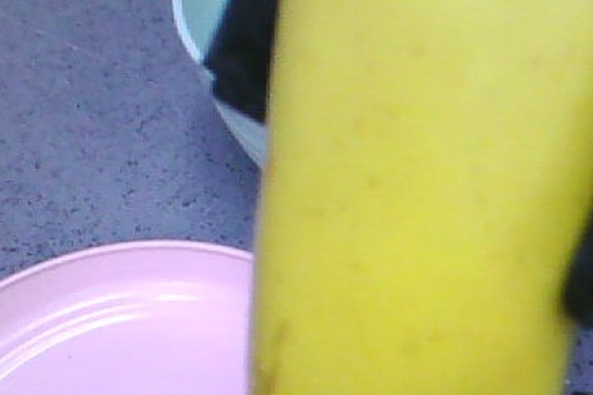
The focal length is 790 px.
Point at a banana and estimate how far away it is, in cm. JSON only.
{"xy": [447, 85], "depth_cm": 7.0}
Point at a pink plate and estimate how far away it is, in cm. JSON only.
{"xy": [122, 337], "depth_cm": 31.6}
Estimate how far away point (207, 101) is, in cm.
40.6
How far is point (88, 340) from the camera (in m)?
0.32
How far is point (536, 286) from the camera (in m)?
0.07
